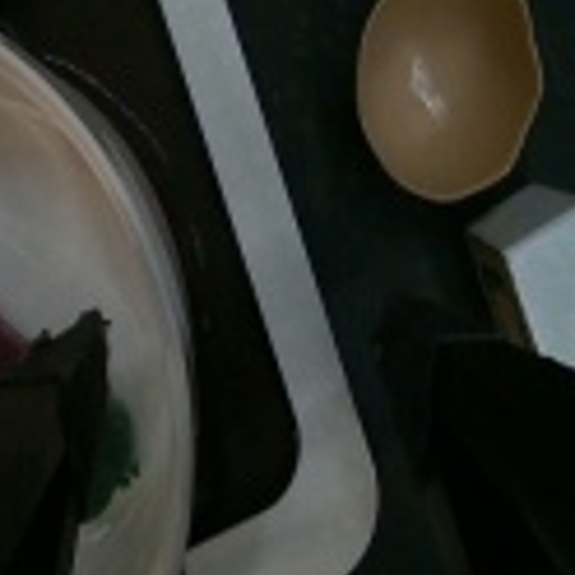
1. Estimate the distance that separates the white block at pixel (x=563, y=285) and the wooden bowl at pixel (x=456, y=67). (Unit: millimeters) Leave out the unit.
46
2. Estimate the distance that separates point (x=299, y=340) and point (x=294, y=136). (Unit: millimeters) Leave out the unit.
41
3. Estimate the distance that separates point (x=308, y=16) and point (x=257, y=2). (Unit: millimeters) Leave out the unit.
14
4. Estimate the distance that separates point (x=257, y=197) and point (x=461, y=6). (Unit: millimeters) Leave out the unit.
59
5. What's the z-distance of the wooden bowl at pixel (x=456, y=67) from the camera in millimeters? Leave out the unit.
181
